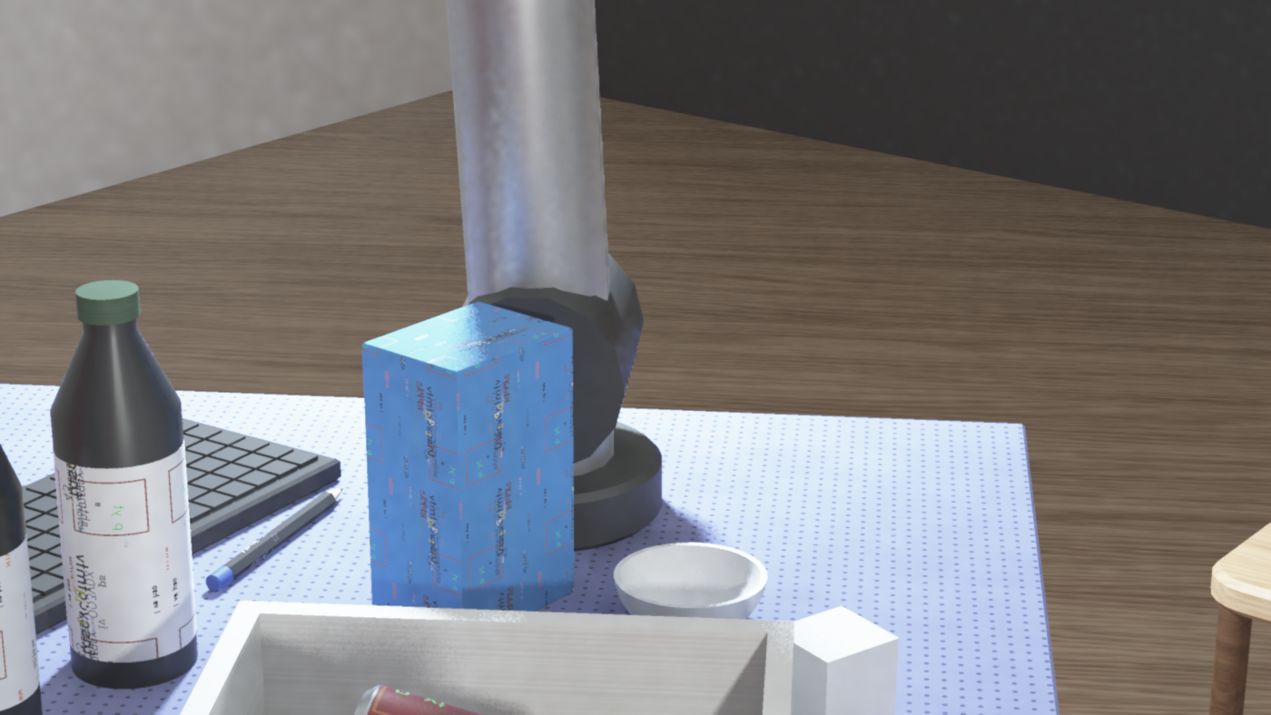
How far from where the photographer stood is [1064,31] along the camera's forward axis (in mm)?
4683

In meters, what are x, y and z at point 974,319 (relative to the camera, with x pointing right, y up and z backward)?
(0.555, 0.062, -4.053)

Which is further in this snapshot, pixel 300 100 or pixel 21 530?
pixel 300 100

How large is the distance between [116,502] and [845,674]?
362mm

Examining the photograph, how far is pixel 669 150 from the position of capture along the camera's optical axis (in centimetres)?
503.4

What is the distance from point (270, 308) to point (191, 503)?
2.712m

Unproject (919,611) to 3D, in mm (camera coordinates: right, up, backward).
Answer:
(152, -136, -1326)

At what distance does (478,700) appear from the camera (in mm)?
1159

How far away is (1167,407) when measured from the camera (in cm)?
368.1

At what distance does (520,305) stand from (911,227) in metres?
3.241

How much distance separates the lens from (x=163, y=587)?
4.038 ft

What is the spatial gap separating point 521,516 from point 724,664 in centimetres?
19.3

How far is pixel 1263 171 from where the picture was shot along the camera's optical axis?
4506mm

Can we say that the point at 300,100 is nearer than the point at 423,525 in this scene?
No

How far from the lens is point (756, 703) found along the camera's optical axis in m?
1.148

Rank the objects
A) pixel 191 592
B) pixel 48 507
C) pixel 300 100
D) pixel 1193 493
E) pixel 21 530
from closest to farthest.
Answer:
pixel 21 530 → pixel 191 592 → pixel 48 507 → pixel 1193 493 → pixel 300 100

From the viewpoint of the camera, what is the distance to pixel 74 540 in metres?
1.219
